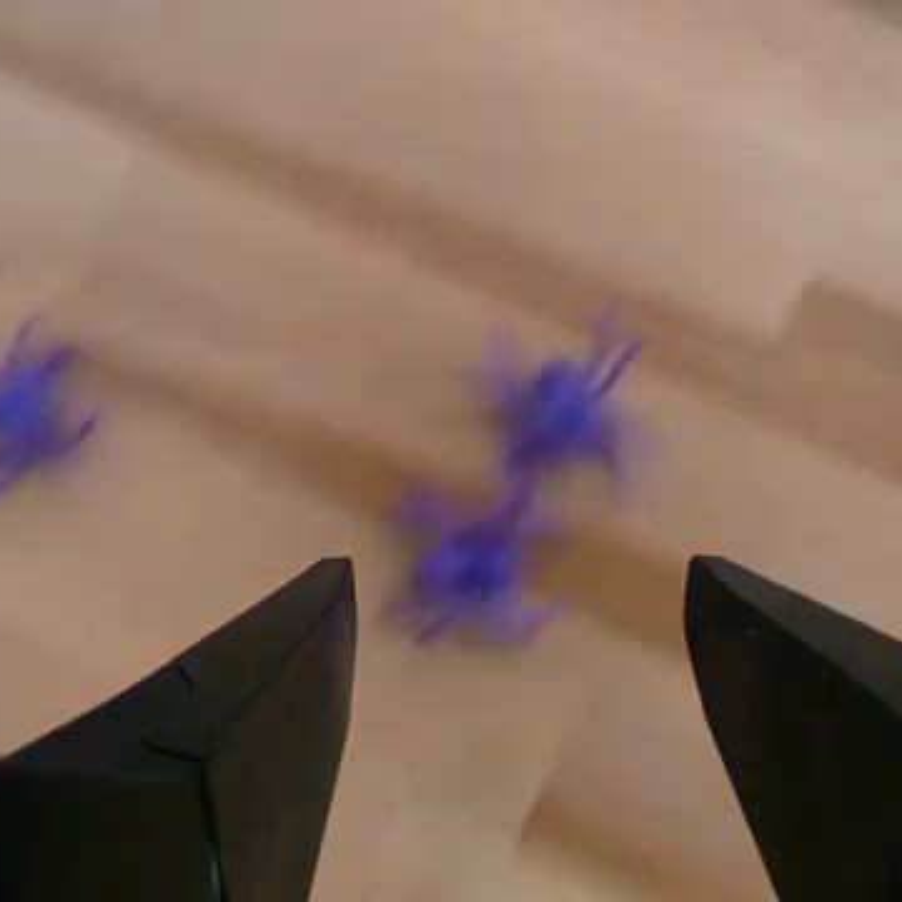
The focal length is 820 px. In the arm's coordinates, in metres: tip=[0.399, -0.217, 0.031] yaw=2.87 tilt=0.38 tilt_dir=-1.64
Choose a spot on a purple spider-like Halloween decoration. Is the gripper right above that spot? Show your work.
Purple spider-like Halloween decoration: pixel (559, 424)
Where the gripper would land: (532, 556)
Offset right in the image ≈ 0.005 m
Offset up in the image ≈ 0.023 m
Image right, in the arm's axes = (cos(yaw), sin(yaw)) = (cos(2.87), sin(2.87)) = (-0.963, 0.268)
Image up, in the arm's axes = (-sin(yaw), cos(yaw)) = (-0.268, -0.963)
Move = offset right * image right + offset up * image up = 0.005 * (-0.963, 0.268) + 0.023 * (-0.268, -0.963) = (-0.011, -0.021) m
New position = tip + move = (0.399, -0.217) + (-0.011, -0.021) = (0.388, -0.238) m
Length of the move = sqrt((-0.011)^2 + (-0.021)^2) = 0.024 m
Lined up (within 0.02 m)? 0.024 >= 0.02, so no
